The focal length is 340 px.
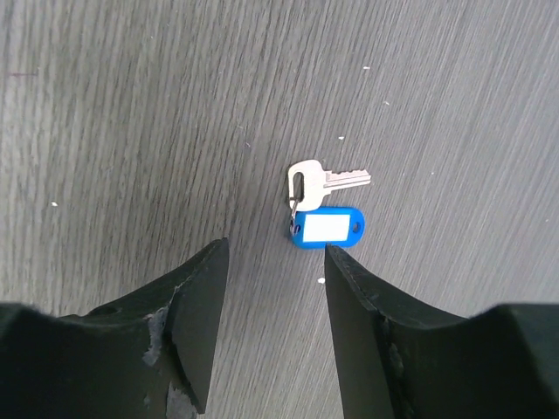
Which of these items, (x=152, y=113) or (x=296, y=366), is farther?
(x=296, y=366)

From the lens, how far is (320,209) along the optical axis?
0.569 feet

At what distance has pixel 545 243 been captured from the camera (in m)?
0.33

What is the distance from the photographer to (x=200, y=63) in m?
0.13

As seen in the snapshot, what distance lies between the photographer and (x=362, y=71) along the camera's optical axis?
0.531 ft

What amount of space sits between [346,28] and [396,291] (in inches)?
4.66

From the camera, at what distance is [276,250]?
17.3 cm

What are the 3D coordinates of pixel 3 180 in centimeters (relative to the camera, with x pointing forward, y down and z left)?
(11.0, -0.9, 9.0)

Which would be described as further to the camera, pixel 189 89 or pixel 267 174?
pixel 267 174

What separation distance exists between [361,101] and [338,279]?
0.10m

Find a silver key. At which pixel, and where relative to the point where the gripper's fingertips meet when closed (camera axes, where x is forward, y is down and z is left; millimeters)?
(318, 182), offset (19, -31, -21)

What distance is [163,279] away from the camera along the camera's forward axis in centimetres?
9.8

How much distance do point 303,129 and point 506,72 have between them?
0.497 feet

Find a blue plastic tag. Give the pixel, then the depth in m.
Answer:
(327,225), 0.178 m

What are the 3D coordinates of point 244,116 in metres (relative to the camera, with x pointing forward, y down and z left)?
(0.142, -0.038, 0.015)

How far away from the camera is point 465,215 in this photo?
0.24 metres

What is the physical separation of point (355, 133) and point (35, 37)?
0.13 m

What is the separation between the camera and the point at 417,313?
72 mm
